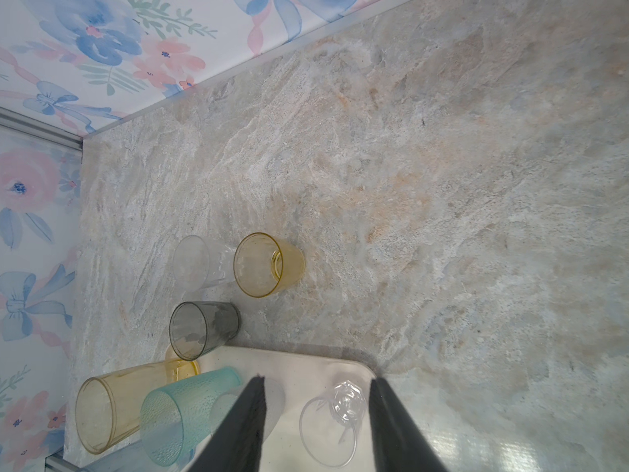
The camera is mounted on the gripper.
Relative to the gripper, the pale blue tumbler at x=176, y=418 is on the left.
The lateral correction needed for the tall amber tumbler at x=112, y=395 is to the left.
Along the gripper's pointing direction, the pale blue tumbler at x=176, y=418 lies ahead of the fingertips by 130mm.
Measured along the approach axis, the fingertips are short of the tall amber tumbler at x=112, y=395 by 154mm.
To be aimed dead at the tall amber tumbler at x=112, y=395, I should move in my camera view down.
